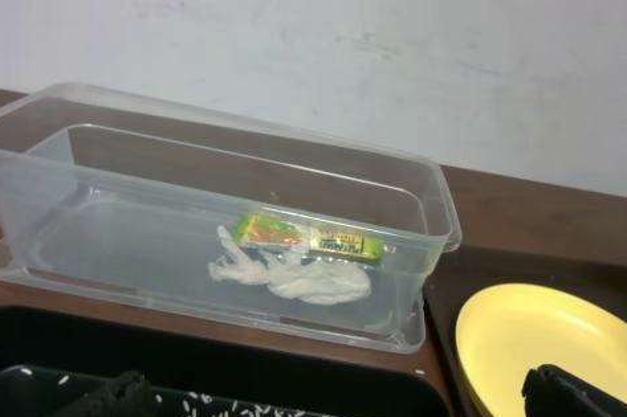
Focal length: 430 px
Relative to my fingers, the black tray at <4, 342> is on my left.
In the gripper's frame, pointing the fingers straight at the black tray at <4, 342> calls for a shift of 18.3 centimetres to the left and 8.3 centimetres down.
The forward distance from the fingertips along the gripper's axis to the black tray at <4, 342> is 11.5 centimetres.
